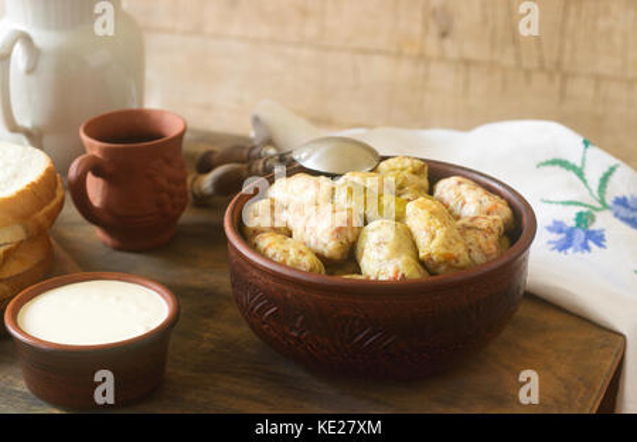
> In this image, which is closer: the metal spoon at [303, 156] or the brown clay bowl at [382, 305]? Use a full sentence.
Between the metal spoon at [303, 156] and the brown clay bowl at [382, 305], the lens is nearest to the brown clay bowl.
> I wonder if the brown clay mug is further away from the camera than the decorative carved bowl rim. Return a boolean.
true
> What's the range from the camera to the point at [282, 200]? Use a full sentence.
The distance between the lens and the point at [282, 200] is 85 cm.
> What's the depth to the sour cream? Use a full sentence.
Seen from the camera, the sour cream lies at a depth of 80 cm.
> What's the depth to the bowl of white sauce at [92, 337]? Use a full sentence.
The distance between the lens and the bowl of white sauce at [92, 337] is 77 cm.
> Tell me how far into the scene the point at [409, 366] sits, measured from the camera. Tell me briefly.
The point at [409, 366] sits 77 cm from the camera.
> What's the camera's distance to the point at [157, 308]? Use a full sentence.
Measured from the camera, the point at [157, 308] is 81 cm away.
